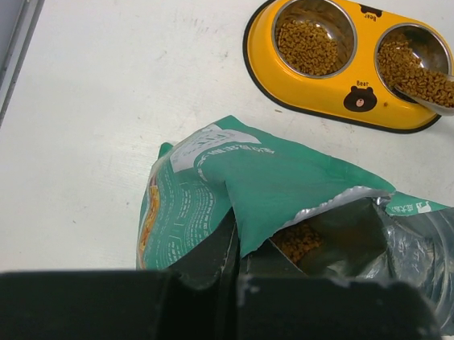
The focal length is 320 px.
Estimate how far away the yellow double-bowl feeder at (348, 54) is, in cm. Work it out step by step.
Physical span ≈ 18.9 cm
Endpoints: (330, 118), (363, 5)
Span in the image = √((363 - 330)² + (118 - 5)²) = 118 px
Distance from the camera = focal length · physical span / span in the image = 320 · 18.9 / 118 = 51.3 cm
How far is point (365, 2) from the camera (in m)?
0.565
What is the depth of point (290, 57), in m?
0.504
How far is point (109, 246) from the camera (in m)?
0.452
